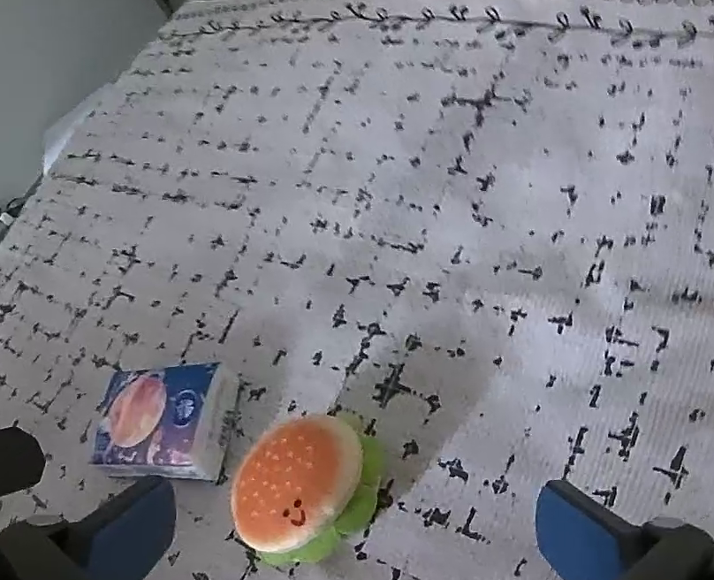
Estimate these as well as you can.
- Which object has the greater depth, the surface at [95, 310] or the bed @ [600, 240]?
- the surface at [95, 310]
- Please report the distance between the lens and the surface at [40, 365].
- 376mm
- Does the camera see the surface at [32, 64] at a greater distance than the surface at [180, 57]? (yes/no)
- yes
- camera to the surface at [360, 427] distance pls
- 257mm
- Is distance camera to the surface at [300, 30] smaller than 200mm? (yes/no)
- no
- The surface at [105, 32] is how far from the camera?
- 1392mm
